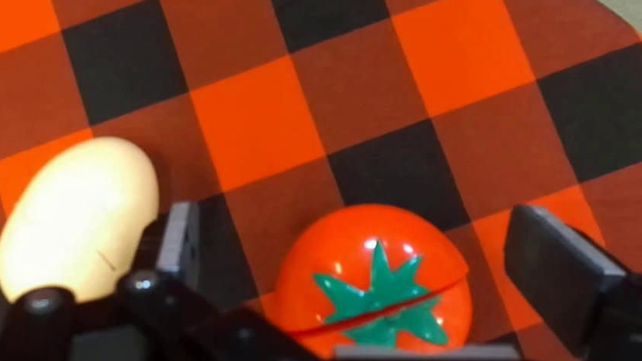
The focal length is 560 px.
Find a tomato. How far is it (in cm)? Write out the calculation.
Pixel: (374, 271)
Edges: (277, 282), (466, 276)
Size in the image = √((466 − 277)² + (282 − 276)²) = 189 px
True size ≈ 5.8 cm
Depth = focal length × true size ÷ size in the image = 560 × 5.8 ÷ 189 = 17.2 cm
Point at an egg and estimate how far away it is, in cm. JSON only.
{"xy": [84, 211], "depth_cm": 18.2}
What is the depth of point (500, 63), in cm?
21.2
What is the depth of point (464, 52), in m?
0.21
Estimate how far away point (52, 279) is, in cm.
17.8
